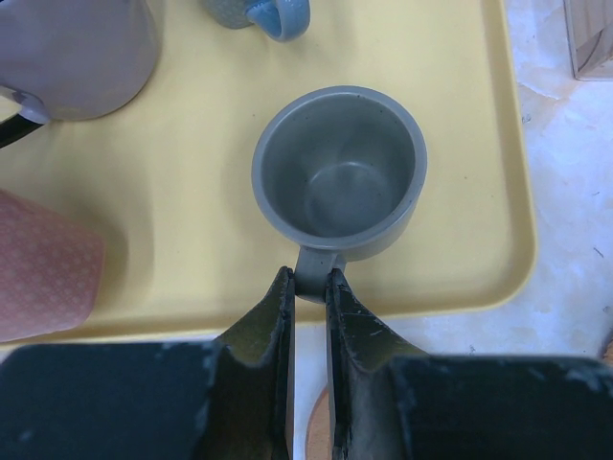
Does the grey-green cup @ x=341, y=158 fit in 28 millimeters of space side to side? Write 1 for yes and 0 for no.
0

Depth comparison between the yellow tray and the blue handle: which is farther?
yellow tray

